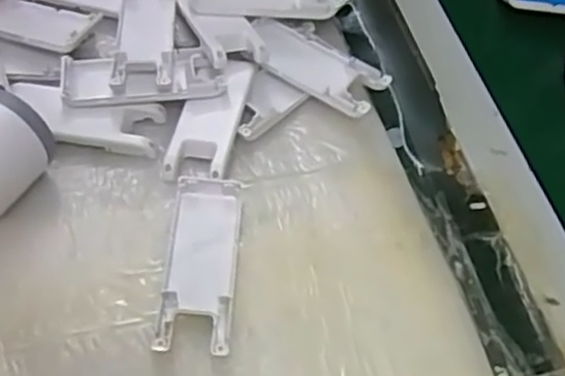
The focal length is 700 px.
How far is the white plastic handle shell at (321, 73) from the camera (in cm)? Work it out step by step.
Endpoints: (254, 21), (382, 90)
Real span ≈ 10.0 cm
Span in the image = √((382 - 254)² + (90 - 21)²) = 145 px
Depth = focal length · real span / span in the image = 700 · 10.0 / 145 = 48.3 cm
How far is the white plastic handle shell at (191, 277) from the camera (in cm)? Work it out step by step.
Endpoints: (184, 175), (168, 350)
Real span ≈ 9.7 cm
Span in the image = √((184 - 168)² + (350 - 175)²) = 176 px
Depth = focal length · real span / span in the image = 700 · 9.7 / 176 = 38.6 cm
